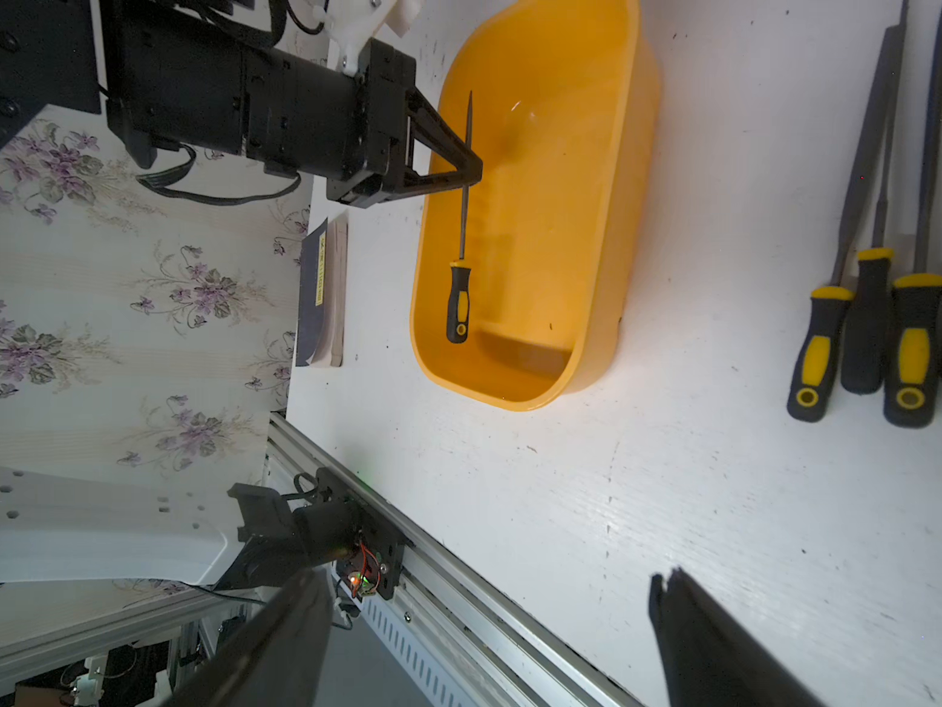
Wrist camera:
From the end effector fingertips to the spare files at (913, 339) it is 20.7 cm.
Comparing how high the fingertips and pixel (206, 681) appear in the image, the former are higher.
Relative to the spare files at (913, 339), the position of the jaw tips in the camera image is lower.
